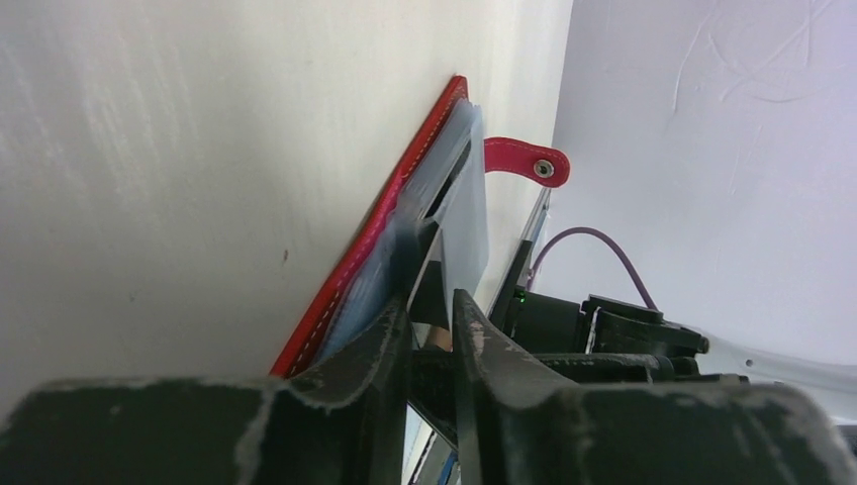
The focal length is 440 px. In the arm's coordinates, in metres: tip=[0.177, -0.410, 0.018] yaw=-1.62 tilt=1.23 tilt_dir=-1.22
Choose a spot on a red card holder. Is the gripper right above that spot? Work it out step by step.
Red card holder: pixel (515, 157)
Going straight down, the gripper lands at: (430, 298)
Offset right in the picture ~ 0.087 m
Offset up in the picture ~ 0.025 m
Picture right, in the arm's axes = (cos(yaw), sin(yaw)) = (cos(-1.62), sin(-1.62)) = (-0.049, -0.999)
Picture up, in the arm's axes = (-sin(yaw), cos(yaw)) = (0.999, -0.049)
Move = offset right * picture right + offset up * picture up = 0.087 * (-0.049, -0.999) + 0.025 * (0.999, -0.049) = (0.021, -0.088) m
New position = tip + move = (0.177, -0.410) + (0.021, -0.088) = (0.198, -0.498) m
Length of the move = sqrt(0.021**2 + (-0.088)**2) = 0.090 m
Lined up (within 0.02 m)? 0.090 >= 0.02, so no
